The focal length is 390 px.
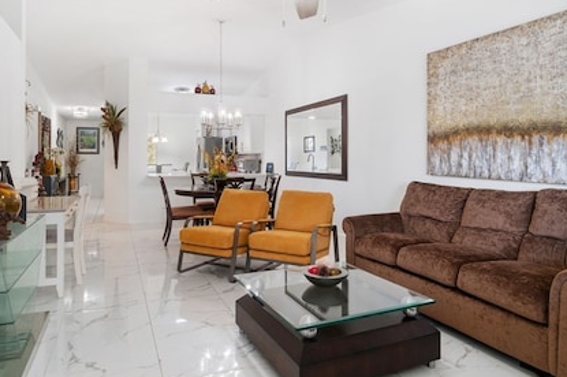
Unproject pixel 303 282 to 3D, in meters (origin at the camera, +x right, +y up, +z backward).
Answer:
(0.14, -0.65, -2.82)

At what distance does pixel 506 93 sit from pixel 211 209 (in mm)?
3820

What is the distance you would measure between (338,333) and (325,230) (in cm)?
182

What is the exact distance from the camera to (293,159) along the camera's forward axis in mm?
6849

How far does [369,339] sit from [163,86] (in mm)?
8487

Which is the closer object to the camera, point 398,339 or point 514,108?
point 398,339

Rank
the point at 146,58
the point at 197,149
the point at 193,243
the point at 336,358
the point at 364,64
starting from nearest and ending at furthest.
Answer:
1. the point at 336,358
2. the point at 193,243
3. the point at 364,64
4. the point at 146,58
5. the point at 197,149

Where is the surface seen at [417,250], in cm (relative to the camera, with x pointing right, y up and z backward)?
(102, -47, -312)

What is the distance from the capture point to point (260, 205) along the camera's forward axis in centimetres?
446

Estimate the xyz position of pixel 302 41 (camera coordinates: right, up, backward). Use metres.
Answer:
(0.30, 2.40, -6.28)

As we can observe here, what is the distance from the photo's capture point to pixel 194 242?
405 cm

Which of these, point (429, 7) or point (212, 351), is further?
point (429, 7)

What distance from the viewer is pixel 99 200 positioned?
11.1 m

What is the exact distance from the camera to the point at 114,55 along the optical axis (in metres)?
6.49

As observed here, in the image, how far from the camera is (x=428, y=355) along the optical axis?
2.35 m

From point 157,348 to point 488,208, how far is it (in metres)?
2.71

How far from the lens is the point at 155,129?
28.3 ft

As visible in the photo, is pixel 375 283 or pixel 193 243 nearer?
pixel 375 283

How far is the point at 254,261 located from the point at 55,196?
2413 mm

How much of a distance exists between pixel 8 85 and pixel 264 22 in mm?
3072

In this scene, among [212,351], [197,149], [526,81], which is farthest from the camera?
[197,149]

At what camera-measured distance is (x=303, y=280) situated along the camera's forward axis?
285 centimetres

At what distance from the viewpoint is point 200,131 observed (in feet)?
27.3
